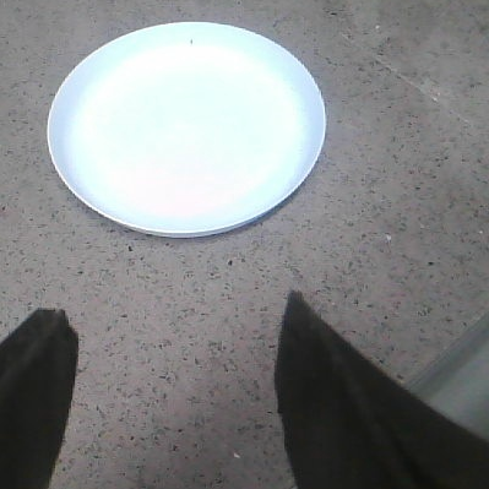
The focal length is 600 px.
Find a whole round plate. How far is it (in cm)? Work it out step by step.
Position in the image: (188, 125)
Endpoints: (48, 129), (324, 129)
Size in the image = 324 - 48 = 276 px
Real size ~ 18.0 cm
Depth = focal length * real size / size in the image = 600 * 18.0 / 276 = 39.1 cm
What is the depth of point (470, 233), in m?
0.358
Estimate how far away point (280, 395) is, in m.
0.123
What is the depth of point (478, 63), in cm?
43.3
